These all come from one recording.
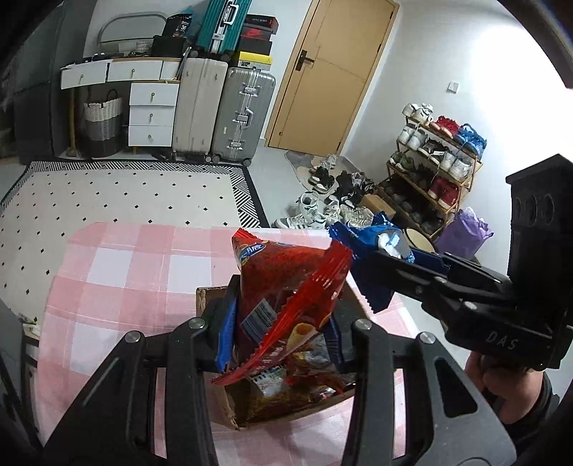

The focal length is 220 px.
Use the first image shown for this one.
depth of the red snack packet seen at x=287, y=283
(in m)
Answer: In camera coordinates, the red snack packet seen at x=287, y=283 has a depth of 0.10 m.
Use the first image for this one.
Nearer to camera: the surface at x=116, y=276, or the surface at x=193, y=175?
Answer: In the comparison between the surface at x=116, y=276 and the surface at x=193, y=175, the closer to the camera is the surface at x=116, y=276.
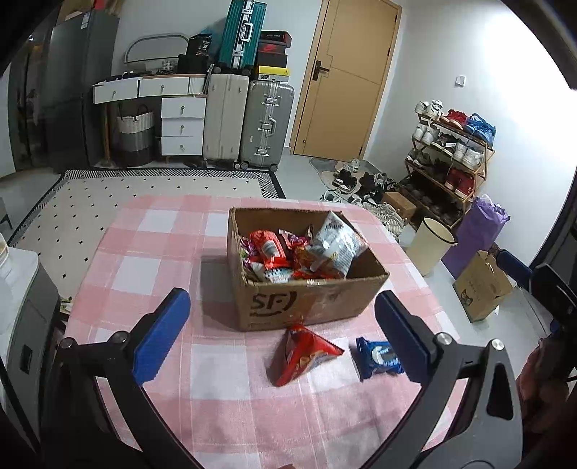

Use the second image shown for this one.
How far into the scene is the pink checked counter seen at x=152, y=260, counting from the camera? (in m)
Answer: The z-distance from the camera to the pink checked counter seen at x=152, y=260 is 0.37 m.
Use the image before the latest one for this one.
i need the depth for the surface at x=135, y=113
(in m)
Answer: From the lens, the surface at x=135, y=113 is about 1.21 m away.
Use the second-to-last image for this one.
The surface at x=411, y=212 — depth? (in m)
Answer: The depth of the surface at x=411, y=212 is 1.59 m.
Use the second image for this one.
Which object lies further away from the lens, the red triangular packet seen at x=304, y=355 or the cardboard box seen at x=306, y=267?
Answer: When the red triangular packet seen at x=304, y=355 and the cardboard box seen at x=306, y=267 are compared by camera distance, the farther is the cardboard box.
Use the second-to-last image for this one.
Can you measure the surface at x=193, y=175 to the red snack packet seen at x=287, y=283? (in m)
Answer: The actual distance between the surface at x=193, y=175 and the red snack packet seen at x=287, y=283 is close to 1.55 m.
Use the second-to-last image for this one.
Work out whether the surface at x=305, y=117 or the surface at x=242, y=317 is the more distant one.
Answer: Seen from the camera, of the surface at x=305, y=117 and the surface at x=242, y=317 the further one is the surface at x=305, y=117.
